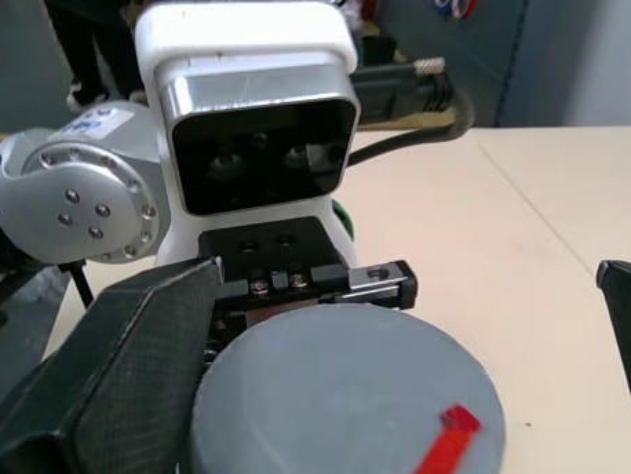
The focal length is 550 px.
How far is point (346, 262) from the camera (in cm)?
16.7
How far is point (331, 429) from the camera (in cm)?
7.4
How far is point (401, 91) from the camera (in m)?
0.15
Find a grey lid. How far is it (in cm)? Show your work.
Position in the image: (350, 448)
Edges: (192, 449), (504, 449)
Size in the image = 504 − 192 = 312 px
True size ≈ 4.4 cm
Depth = focal length × true size ÷ size in the image = 550 × 4.4 ÷ 312 = 7.8 cm
